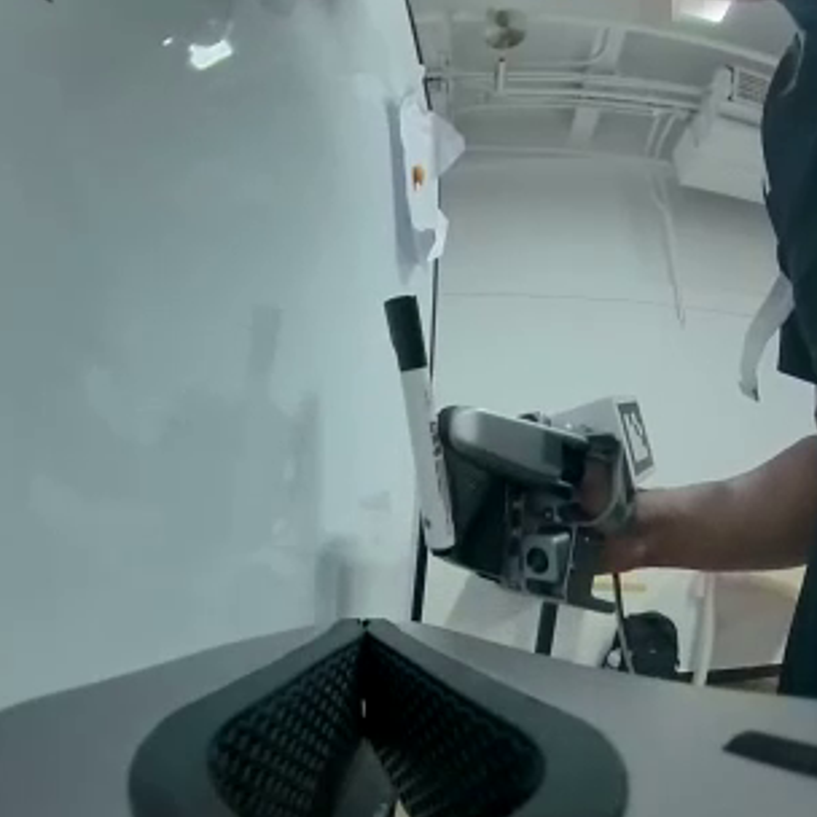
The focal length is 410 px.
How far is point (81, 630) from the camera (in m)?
0.083
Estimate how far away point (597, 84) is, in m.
1.583
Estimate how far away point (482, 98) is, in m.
1.821
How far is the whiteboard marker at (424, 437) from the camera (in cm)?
22.4
